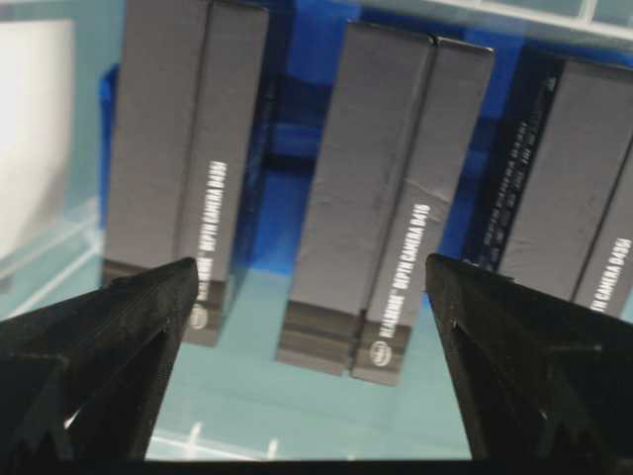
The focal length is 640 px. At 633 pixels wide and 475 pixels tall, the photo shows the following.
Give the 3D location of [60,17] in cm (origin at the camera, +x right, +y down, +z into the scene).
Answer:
(-10.6, -9.6, 27.0)

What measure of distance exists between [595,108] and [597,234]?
4.8 cm

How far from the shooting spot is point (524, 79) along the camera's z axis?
285 millimetres

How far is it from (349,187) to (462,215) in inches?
4.46

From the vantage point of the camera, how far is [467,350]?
138 millimetres

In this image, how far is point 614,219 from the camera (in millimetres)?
242

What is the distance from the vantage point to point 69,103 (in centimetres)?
29.0

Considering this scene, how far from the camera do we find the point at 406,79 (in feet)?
0.761

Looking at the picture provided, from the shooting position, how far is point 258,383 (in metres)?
0.373

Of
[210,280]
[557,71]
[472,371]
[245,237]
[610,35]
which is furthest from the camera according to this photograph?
[245,237]

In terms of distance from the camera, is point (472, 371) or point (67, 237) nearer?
point (472, 371)

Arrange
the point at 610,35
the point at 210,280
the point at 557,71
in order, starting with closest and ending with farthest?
the point at 610,35 < the point at 557,71 < the point at 210,280

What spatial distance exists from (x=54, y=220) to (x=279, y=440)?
0.566 ft

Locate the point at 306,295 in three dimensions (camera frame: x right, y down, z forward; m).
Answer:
(-0.003, 0.020, 0.267)

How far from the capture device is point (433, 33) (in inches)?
12.02

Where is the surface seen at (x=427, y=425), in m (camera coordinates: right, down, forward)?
(0.070, 0.110, 0.395)

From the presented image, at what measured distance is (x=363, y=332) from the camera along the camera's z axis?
27.0 centimetres

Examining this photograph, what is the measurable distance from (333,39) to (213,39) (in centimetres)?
9.3

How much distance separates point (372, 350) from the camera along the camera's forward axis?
0.894 feet

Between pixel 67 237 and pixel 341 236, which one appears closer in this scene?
pixel 341 236

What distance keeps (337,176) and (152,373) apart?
0.132 metres

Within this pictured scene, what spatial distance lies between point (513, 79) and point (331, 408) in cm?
21.0

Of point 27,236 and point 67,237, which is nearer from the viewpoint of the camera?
point 27,236
